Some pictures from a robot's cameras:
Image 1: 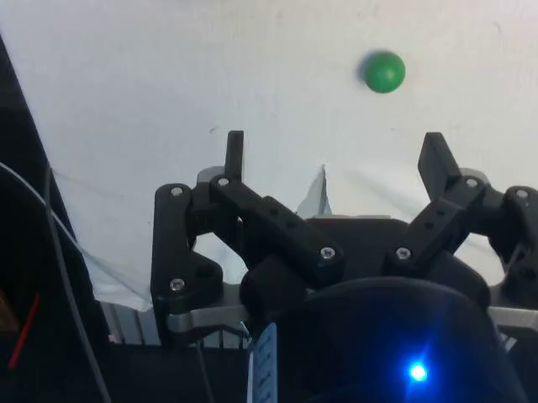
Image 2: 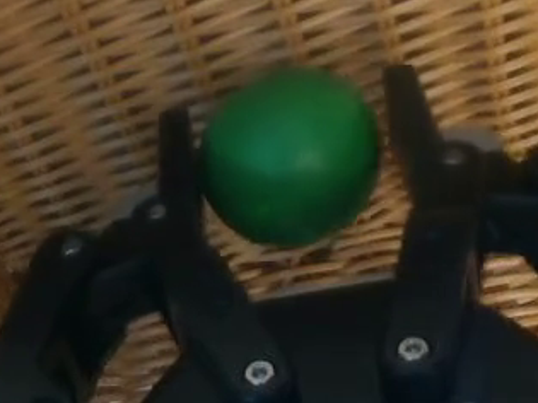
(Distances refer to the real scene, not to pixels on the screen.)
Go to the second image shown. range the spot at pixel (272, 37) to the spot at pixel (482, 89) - 2.3 in.
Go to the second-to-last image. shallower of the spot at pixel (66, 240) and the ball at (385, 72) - The ball at (385, 72).
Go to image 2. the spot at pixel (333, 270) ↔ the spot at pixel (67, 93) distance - 3.7 in.
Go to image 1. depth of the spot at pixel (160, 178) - 28.3 in.
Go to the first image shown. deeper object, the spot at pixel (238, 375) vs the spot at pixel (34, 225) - The spot at pixel (238, 375).
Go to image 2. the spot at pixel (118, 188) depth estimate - 11.8 in.
